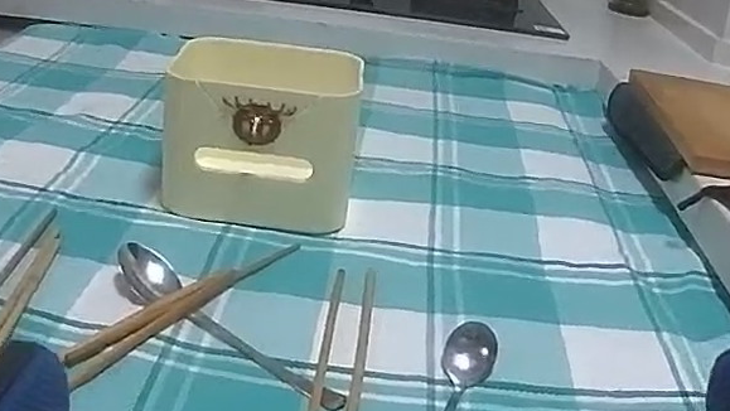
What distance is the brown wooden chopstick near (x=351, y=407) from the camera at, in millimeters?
442 millimeters
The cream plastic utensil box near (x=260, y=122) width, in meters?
0.157 meters
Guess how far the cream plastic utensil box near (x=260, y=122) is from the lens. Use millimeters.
607 millimeters
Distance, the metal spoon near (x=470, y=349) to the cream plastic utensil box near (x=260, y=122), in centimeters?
24.4 centimeters
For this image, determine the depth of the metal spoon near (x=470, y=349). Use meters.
0.487 meters
